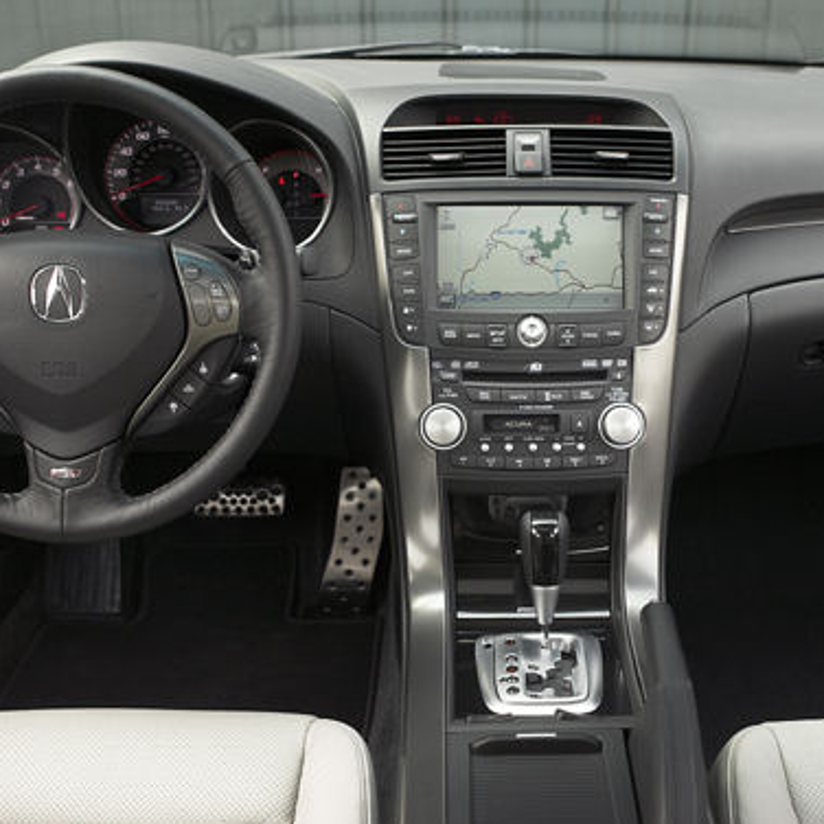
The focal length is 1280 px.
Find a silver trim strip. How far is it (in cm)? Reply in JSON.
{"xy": [421, 594], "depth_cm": 120.5}
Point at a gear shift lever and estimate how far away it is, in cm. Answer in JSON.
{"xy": [544, 562], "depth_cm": 116.2}
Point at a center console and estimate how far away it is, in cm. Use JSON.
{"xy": [535, 485], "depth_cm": 119.5}
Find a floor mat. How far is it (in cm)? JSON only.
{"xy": [202, 647], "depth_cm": 150.8}
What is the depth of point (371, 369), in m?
1.20
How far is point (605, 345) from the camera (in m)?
1.16
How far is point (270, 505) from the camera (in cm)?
157.5
